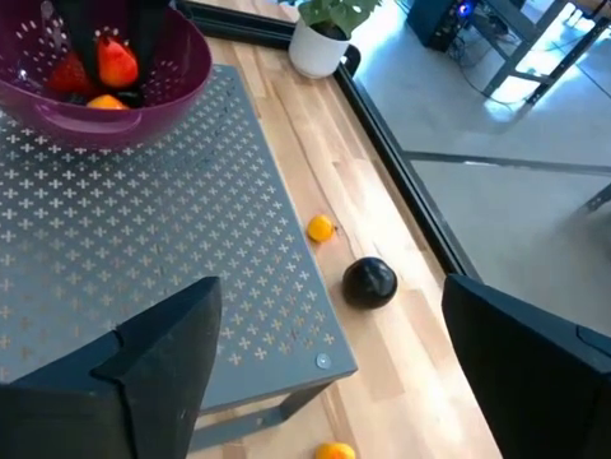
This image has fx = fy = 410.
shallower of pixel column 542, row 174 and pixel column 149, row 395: Pixel column 149, row 395.
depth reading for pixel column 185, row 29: 0.30 m.
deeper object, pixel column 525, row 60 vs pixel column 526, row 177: Pixel column 525, row 60.
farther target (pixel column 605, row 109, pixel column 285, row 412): Pixel column 605, row 109.
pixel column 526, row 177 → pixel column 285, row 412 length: 2.76 m.
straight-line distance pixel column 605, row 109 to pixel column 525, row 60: 1.64 m.
